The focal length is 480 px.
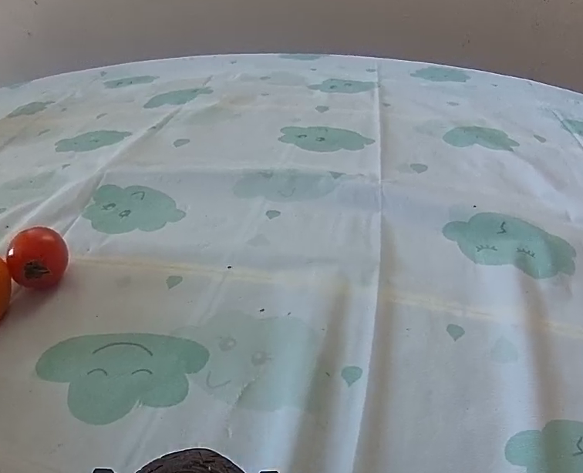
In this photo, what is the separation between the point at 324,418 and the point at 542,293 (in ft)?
0.408

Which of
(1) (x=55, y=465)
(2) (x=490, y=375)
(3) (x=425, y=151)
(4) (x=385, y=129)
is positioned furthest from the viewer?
(4) (x=385, y=129)

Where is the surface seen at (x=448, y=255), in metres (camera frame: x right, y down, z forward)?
(0.075, 0.006, 0.220)

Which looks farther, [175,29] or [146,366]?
[175,29]

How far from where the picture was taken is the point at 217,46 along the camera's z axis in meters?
0.780

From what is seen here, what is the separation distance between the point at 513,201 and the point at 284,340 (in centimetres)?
17.6

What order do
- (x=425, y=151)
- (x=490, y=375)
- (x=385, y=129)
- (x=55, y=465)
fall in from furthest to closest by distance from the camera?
1. (x=385, y=129)
2. (x=425, y=151)
3. (x=490, y=375)
4. (x=55, y=465)

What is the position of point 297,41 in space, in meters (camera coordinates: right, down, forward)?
(0.024, -0.328, 0.749)

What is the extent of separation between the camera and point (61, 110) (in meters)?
0.460

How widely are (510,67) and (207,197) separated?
0.646 meters

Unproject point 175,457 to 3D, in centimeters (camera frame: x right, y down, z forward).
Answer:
(-2.7, 5.3, 10.3)

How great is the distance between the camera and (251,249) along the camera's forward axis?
225 mm

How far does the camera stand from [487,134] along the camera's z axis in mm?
350

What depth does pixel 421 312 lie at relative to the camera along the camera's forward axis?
0.189 m

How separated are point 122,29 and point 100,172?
0.615 meters

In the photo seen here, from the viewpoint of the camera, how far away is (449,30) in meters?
0.685

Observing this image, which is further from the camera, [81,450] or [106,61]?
[106,61]

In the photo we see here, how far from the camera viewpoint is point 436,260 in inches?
8.51

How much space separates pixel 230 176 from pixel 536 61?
64.2 centimetres

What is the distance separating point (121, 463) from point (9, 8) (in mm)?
990

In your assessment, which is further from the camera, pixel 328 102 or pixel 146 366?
pixel 328 102

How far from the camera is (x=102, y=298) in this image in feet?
0.656

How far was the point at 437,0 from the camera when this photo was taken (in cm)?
66.4
